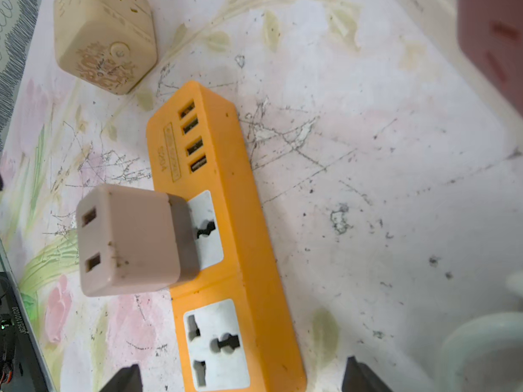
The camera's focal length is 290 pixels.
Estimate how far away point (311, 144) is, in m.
0.14
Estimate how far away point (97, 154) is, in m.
0.28
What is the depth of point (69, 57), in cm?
20.6
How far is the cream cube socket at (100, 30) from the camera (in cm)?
20.5
